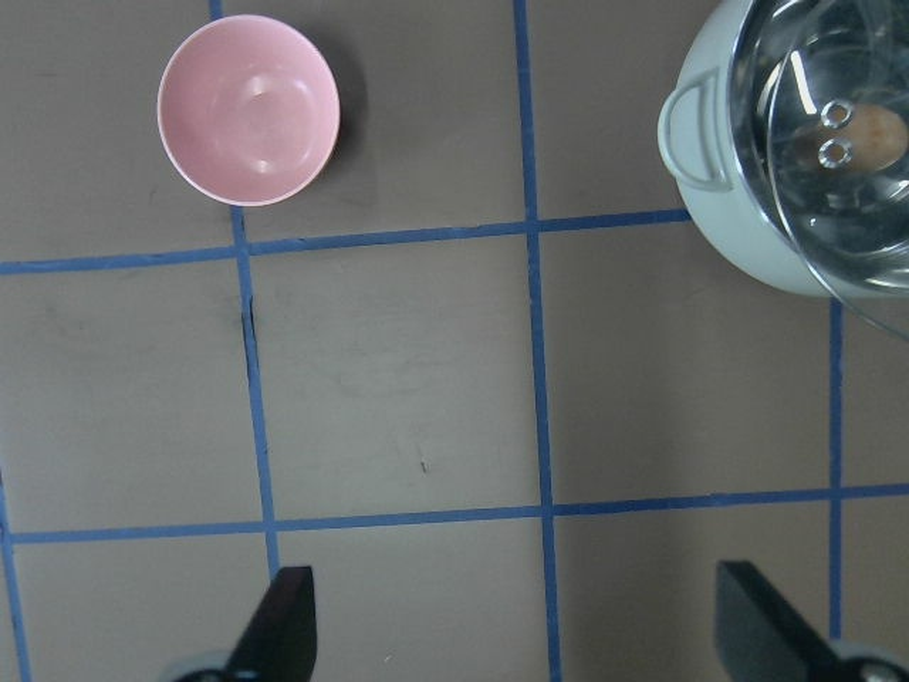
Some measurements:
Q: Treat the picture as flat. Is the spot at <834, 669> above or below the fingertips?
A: Below.
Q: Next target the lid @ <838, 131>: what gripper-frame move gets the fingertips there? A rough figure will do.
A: Right by 0.25 meters, up by 0.17 meters, forward by 0.31 meters.
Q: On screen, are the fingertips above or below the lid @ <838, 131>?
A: Below.
